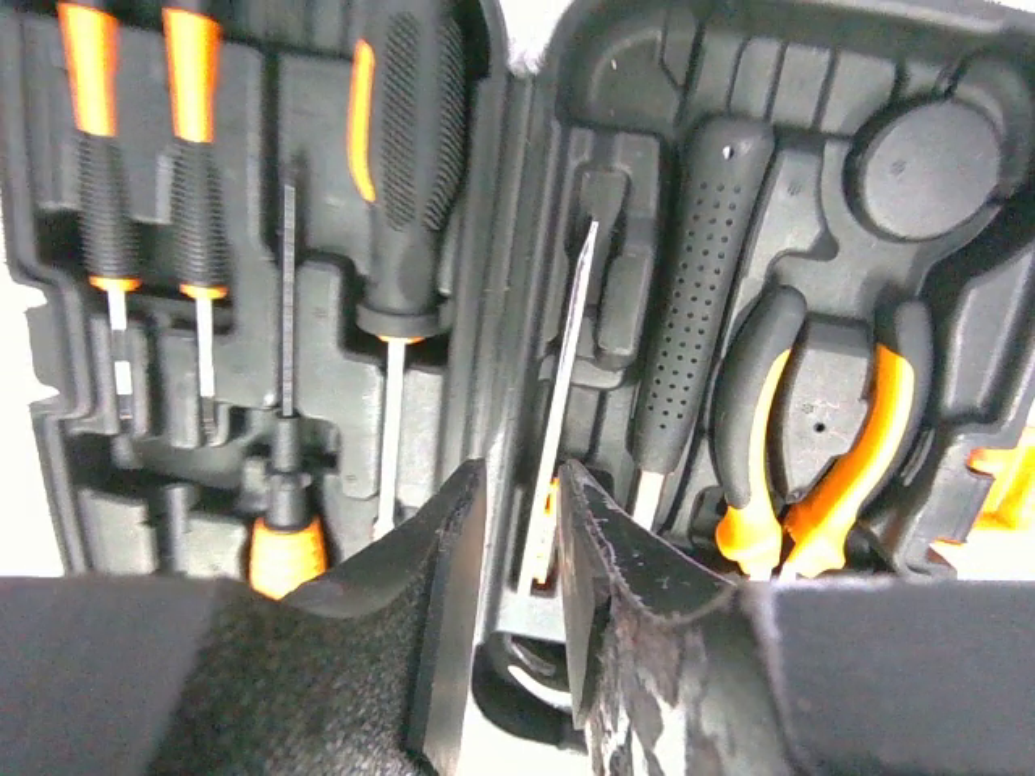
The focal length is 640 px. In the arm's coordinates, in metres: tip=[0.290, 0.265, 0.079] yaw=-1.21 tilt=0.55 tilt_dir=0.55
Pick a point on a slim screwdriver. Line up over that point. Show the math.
Slim screwdriver: at (570, 348)
Where the gripper would land: (539, 409)
Error right in the image ~ 0.008 m
Error up in the image ~ 0.019 m
Image right, in the arm's axes = (cos(yaw), sin(yaw)) = (cos(-1.21), sin(-1.21)) = (0.353, -0.936)
Image up, in the arm's axes = (-sin(yaw), cos(yaw)) = (0.936, 0.353)
Move = error right * image right + error up * image up = 0.008 * (0.353, -0.936) + 0.019 * (0.936, 0.353) = (0.021, -0.001) m
New position = tip + move = (0.290, 0.265) + (0.021, -0.001) = (0.311, 0.264) m
Distance to move = sqrt(0.021**2 + (-0.001)**2) = 0.021 m
Lined up to begin with (within 0.02 m)? 0.021 >= 0.02, so no
